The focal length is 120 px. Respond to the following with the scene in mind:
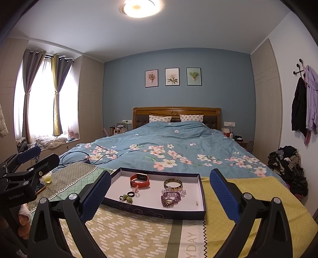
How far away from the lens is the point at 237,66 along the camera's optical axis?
1872 millimetres

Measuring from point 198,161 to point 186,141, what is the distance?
0.599 metres

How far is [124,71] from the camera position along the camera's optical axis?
8.336 ft

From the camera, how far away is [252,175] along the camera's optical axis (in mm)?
517

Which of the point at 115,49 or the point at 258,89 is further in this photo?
the point at 115,49

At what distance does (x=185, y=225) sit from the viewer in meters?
0.213

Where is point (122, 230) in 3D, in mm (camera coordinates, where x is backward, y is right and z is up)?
(-196, -80, -199)

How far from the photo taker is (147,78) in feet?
8.001

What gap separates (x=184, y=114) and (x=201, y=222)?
220.3 centimetres

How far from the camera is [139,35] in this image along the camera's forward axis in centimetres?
159.4

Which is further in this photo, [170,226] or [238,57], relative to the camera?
[238,57]

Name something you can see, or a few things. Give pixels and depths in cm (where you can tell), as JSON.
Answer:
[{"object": "tray", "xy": [159, 212], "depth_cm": 23.8}, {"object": "table", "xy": [139, 234], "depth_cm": 19.1}, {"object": "phone", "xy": [41, 188]}, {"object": "small cup", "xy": [47, 176]}, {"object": "black cable", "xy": [79, 157]}, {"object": "bed", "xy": [179, 146], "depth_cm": 108.4}]

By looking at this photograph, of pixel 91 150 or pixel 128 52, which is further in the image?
pixel 128 52

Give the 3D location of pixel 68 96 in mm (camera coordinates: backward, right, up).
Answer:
(-2064, -2034, 923)

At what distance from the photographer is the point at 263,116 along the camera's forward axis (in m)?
1.650

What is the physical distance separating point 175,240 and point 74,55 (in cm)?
321.9

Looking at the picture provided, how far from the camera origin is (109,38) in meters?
1.543

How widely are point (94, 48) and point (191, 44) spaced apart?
2044mm
